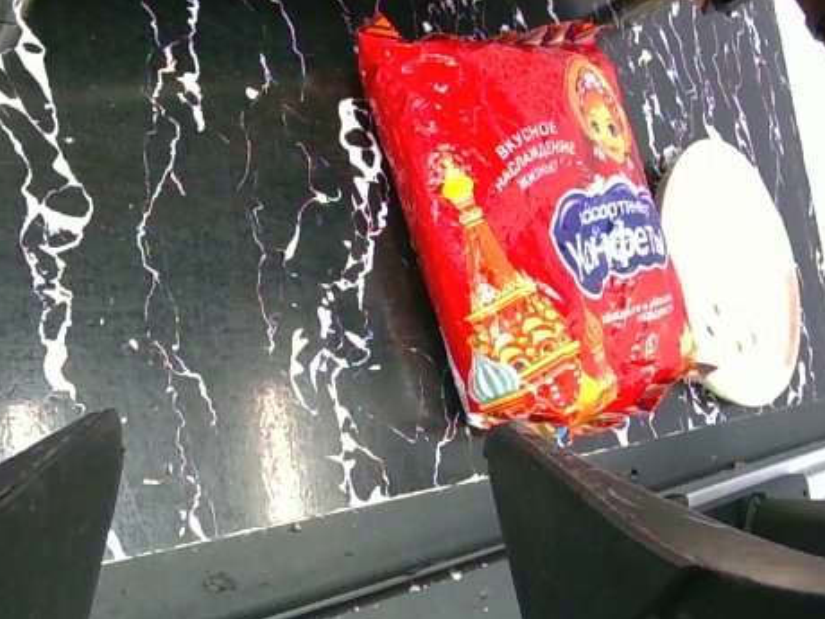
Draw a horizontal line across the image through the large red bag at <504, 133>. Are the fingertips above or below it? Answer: below
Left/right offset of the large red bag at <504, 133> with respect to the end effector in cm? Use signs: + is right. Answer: +9.4
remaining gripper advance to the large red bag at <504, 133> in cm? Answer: 22.6
